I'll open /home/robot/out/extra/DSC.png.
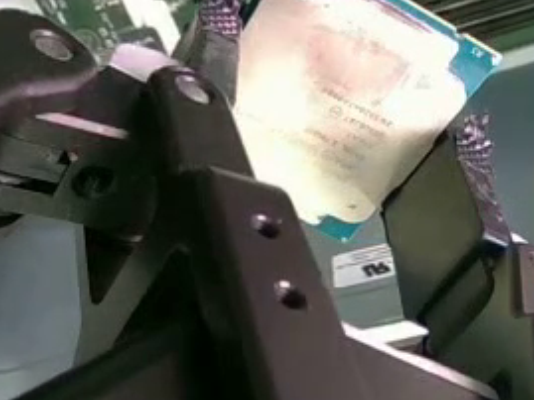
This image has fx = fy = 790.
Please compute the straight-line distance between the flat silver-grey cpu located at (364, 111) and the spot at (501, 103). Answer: Approximately 0.191 m.
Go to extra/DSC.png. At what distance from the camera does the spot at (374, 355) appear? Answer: Estimated at 0.086 m.
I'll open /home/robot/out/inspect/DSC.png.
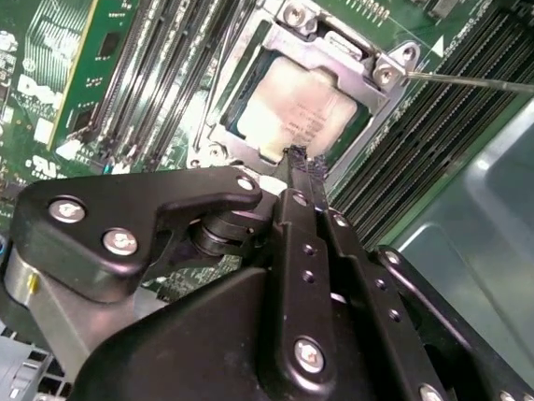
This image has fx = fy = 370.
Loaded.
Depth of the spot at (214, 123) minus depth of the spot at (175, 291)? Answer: Roughly -0.063 m.
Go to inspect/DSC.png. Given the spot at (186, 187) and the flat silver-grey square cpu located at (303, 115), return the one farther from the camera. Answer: The flat silver-grey square cpu located at (303, 115) is the more distant one.
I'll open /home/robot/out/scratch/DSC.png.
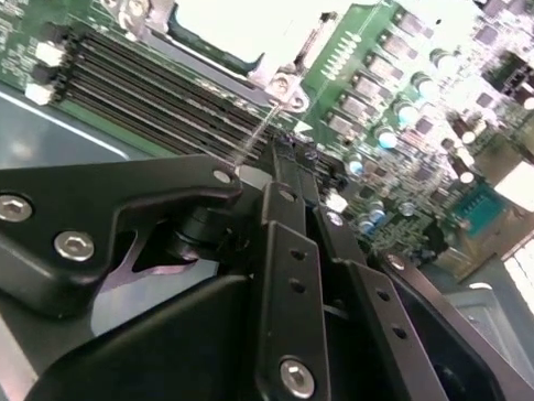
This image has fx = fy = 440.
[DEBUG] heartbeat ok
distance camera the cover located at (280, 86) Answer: 0.197 m or so.
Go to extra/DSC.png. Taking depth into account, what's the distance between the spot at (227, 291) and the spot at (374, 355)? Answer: approx 0.020 m
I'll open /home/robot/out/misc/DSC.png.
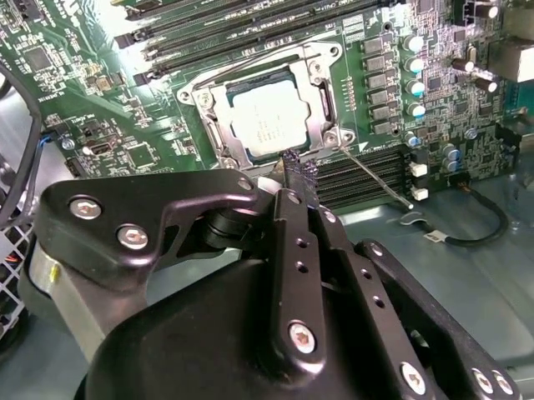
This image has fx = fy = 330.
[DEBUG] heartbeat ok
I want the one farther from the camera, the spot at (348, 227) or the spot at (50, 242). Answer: The spot at (348, 227) sits farther back.
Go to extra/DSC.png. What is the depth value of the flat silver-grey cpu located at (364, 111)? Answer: Approximately 0.144 m.
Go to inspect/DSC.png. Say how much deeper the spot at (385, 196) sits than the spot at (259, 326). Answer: The spot at (385, 196) sits 0.122 m further back.
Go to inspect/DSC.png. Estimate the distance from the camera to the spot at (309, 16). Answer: Around 0.146 m.
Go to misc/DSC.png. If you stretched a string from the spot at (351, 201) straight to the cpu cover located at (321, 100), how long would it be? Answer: My estimate is 0.084 m.
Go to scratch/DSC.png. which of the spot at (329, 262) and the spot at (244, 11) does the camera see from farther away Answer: It would be the spot at (244, 11).
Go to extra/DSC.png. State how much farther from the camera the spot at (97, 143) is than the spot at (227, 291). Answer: 0.031 m behind.
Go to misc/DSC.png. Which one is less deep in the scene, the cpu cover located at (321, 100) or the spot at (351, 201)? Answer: Going with the cpu cover located at (321, 100).
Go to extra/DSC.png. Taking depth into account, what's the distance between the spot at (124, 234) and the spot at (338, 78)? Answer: The distance is about 0.049 m.
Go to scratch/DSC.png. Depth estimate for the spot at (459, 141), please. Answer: That's 0.213 m.
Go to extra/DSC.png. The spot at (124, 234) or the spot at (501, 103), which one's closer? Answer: The nearer one is the spot at (124, 234).
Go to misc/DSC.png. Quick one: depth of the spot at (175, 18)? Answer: Its depth is about 0.179 m.
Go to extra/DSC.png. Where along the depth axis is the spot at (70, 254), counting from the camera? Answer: It's roughly 0.330 m from the lens.
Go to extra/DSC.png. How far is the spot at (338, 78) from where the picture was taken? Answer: That's 0.141 m.
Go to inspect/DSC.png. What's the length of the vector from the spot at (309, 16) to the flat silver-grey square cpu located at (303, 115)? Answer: Looks like 0.040 m.
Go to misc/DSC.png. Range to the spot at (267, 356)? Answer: 0.060 m, roughly.
